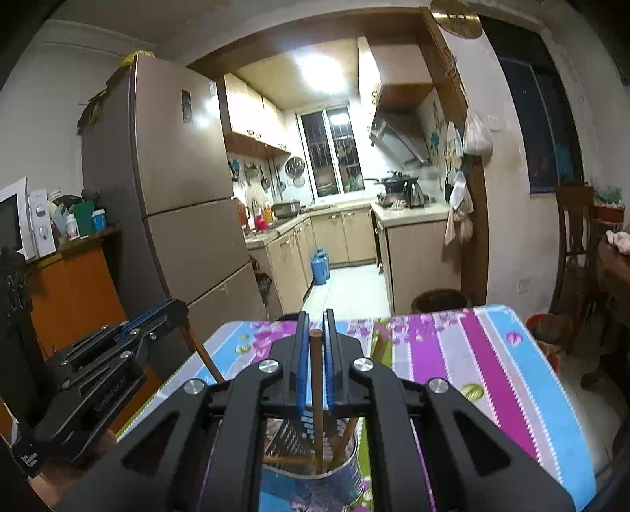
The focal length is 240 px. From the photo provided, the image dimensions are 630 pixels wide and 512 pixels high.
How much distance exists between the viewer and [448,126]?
3.555 feet

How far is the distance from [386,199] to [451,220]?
835mm

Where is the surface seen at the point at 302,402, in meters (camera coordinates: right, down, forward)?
(-0.005, 0.046, 0.069)

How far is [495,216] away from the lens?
3.405 feet

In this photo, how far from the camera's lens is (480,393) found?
0.27 meters

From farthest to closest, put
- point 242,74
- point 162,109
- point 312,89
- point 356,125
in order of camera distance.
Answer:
point 356,125 > point 312,89 > point 242,74 > point 162,109

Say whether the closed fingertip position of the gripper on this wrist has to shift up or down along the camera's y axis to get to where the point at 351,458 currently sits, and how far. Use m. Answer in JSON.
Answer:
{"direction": "down", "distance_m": 0.115}

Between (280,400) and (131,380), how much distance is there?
7.8cm

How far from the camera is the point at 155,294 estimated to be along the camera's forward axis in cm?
75.4

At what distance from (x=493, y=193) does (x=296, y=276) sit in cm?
171.8

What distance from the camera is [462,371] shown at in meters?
0.32

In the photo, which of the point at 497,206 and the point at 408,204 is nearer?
the point at 497,206

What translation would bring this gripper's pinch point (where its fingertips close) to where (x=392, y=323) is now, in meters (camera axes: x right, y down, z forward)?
(0.171, 0.107, 0.387)

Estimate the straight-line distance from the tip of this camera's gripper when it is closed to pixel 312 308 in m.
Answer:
2.18

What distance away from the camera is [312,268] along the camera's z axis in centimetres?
279.5

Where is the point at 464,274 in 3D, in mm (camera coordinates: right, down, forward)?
(1004, 94, 1422)

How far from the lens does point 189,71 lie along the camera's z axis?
0.75 metres

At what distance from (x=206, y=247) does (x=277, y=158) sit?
104.62 inches

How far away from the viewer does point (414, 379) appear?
1.127ft

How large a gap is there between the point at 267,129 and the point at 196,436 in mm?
2766

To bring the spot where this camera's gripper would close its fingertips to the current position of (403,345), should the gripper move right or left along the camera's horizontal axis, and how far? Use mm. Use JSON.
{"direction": "right", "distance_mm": 170}

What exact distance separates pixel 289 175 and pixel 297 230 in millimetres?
1253

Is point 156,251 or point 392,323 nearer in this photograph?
point 392,323

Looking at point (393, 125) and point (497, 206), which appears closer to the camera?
point (497, 206)

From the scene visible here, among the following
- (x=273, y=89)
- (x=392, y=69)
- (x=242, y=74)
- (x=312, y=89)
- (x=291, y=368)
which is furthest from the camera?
(x=312, y=89)

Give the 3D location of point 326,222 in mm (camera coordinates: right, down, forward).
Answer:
(123, -474, 2980)

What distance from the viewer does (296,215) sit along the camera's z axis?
2.92 m
